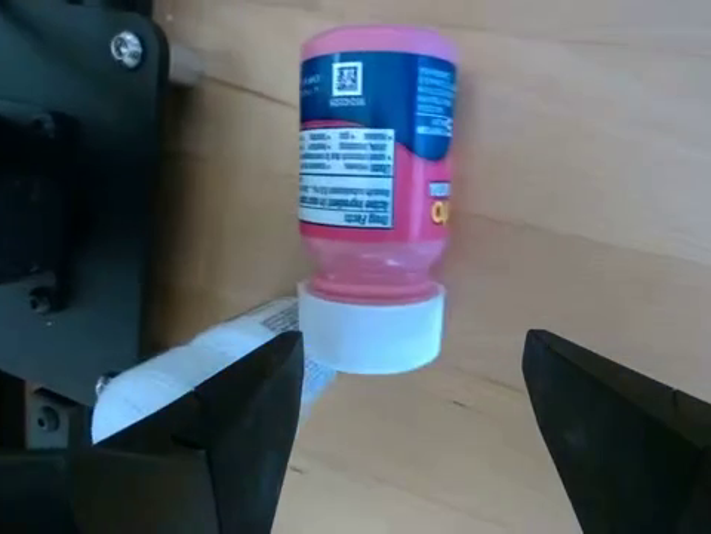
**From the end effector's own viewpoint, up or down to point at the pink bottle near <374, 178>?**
The answer is up.

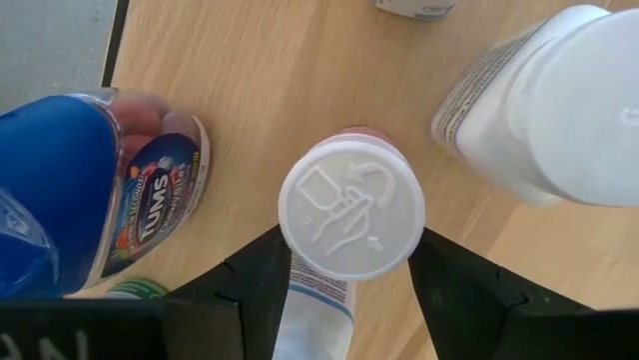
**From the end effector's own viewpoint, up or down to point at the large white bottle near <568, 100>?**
The answer is up.

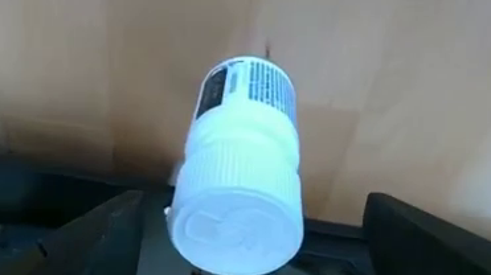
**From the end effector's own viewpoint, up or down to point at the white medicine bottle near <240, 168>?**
The answer is up.

